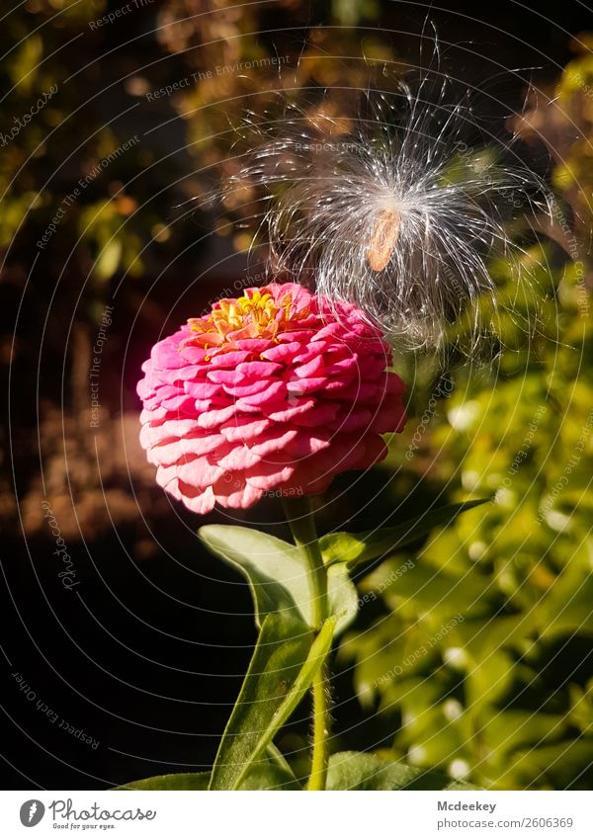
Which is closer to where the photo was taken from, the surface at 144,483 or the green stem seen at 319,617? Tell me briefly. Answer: the green stem seen at 319,617
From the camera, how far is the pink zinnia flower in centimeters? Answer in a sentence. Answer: Its depth is about 18.5 centimetres.
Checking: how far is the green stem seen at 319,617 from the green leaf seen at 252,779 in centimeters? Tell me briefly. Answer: Approximately 3.1 centimetres.
